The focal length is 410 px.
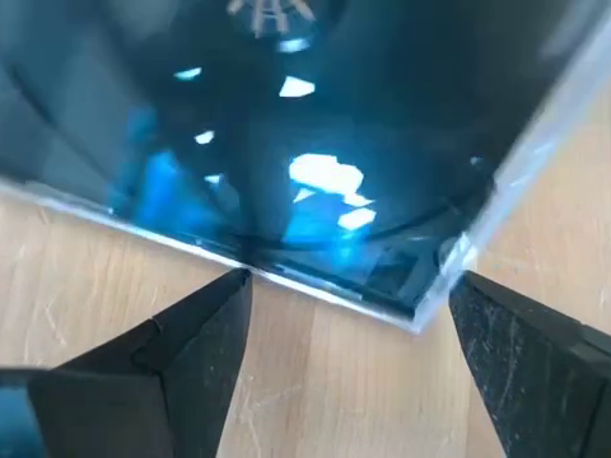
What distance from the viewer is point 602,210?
0.435ft

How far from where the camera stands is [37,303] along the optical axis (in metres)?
0.103

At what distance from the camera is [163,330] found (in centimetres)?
7.5

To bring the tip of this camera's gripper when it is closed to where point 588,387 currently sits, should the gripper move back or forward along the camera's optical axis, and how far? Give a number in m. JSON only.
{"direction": "back", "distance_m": 0.050}

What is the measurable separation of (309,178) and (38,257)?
7.4cm

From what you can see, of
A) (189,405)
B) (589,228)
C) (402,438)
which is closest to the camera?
(189,405)

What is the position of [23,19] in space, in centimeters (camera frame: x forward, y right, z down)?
(11.6, -8.0, -5.9)

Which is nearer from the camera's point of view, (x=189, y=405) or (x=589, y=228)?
(x=189, y=405)

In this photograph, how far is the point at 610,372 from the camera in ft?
0.191

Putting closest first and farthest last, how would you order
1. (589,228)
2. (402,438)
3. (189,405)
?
(189,405) < (402,438) < (589,228)

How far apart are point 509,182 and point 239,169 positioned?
83mm

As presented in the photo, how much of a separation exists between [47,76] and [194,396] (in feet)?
0.320

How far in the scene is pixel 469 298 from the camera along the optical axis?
0.312 ft

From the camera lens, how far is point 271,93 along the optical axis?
12.2 cm

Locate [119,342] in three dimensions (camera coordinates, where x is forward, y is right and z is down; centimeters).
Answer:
(7.1, -3.2, 2.0)

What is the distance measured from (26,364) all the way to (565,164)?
0.547ft

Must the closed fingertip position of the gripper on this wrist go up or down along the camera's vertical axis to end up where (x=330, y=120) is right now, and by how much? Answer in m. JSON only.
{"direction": "up", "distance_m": 0.050}

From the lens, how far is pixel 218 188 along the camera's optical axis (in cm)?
11.5

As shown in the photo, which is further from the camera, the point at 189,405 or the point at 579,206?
the point at 579,206

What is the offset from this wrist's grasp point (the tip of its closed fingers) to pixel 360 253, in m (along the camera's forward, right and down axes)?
(0.007, 0.004, -0.011)

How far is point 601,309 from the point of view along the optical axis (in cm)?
12.5

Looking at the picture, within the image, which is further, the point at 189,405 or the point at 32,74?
the point at 32,74

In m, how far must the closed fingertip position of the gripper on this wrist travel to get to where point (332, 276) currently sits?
0.008

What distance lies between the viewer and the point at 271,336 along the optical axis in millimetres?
110

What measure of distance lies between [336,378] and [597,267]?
90 millimetres

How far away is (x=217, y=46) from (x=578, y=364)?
117 mm

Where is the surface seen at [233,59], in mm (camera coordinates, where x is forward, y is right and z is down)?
(122, -21, -50)
